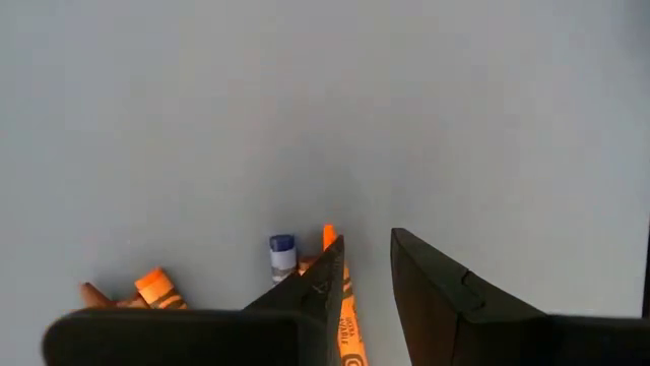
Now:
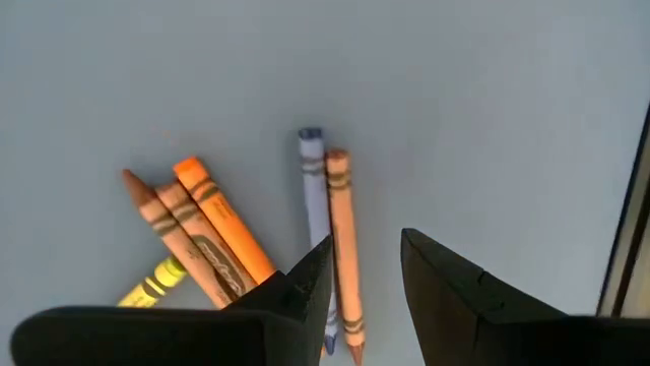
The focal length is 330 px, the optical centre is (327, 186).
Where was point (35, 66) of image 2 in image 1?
[6, 184]
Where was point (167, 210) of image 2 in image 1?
hidden
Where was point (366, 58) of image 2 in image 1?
[341, 164]
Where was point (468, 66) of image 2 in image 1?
[451, 167]
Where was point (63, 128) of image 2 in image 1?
[27, 243]
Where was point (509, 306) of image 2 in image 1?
on the gripper
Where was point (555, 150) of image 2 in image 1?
[556, 251]
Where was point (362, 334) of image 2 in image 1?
out of view
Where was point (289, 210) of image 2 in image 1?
hidden
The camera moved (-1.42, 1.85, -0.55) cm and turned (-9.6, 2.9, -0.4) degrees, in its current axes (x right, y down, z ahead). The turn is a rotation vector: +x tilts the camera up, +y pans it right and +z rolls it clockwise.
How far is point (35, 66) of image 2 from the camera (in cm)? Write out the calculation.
Same point in image 1: (6, 184)
Lens distortion: small
With the camera's turn undone = (6, 184) rotated by (9.6, -2.9, 0.4) degrees = (-34, 124)
Parallax in x = -34 - 35 = -69 px
Pixels from centre = -34 - 327 = -361 px
Depth = (focal length * move right - pixels from centre * move ahead) / parallax = (330 * (-1.42) - (-361) * (-0.55)) / (-69) = (-468.6 - 198.55) / (-69) = -667.15 / (-69) = 9.7 cm
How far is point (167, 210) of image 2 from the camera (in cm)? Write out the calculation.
Same point in image 1: hidden, so can't triangulate
Estimated depth ~ 10.8 cm
